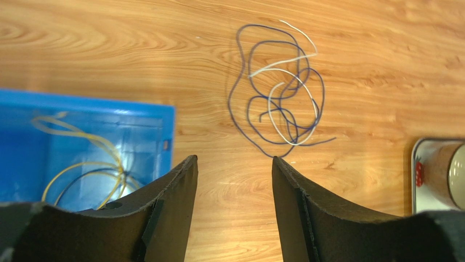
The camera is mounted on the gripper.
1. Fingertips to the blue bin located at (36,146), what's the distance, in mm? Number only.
240
